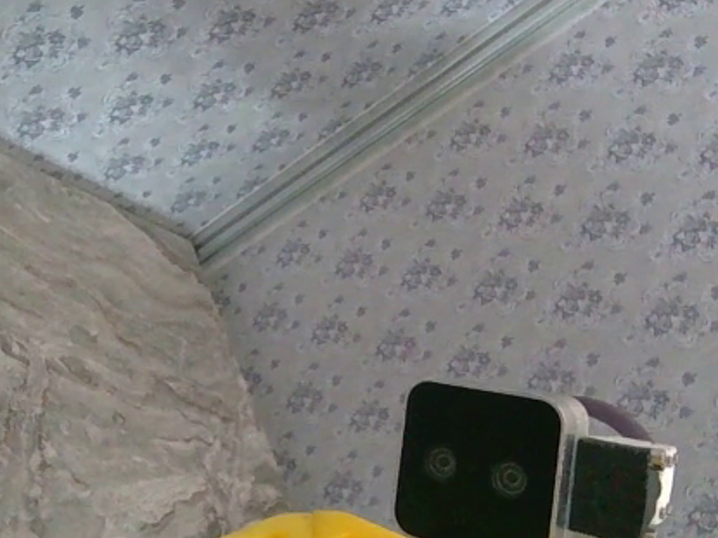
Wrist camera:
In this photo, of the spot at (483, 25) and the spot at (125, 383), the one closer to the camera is the spot at (125, 383).
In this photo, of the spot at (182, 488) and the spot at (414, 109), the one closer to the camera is the spot at (182, 488).
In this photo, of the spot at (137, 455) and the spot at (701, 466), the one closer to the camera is the spot at (137, 455).
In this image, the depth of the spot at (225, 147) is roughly 0.78 m.
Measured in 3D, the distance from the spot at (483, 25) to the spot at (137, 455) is 0.60 m.
